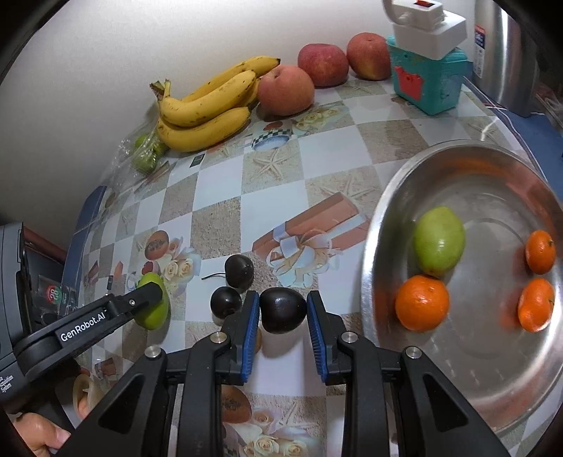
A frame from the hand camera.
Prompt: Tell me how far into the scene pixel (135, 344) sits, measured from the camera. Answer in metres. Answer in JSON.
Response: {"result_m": 0.204}

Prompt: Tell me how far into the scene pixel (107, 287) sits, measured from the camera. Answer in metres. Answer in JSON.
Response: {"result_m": 0.269}

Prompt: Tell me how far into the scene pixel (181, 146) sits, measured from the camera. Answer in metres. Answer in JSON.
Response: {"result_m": 0.278}

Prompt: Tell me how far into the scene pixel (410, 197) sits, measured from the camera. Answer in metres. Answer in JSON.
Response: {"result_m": 0.135}

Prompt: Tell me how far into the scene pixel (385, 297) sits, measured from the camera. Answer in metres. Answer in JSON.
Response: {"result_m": 0.122}

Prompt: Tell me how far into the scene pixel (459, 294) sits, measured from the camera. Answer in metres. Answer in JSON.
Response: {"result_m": 0.114}

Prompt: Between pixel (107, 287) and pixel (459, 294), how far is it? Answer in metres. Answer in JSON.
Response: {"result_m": 0.448}

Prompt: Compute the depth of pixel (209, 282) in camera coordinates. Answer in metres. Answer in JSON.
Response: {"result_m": 0.195}

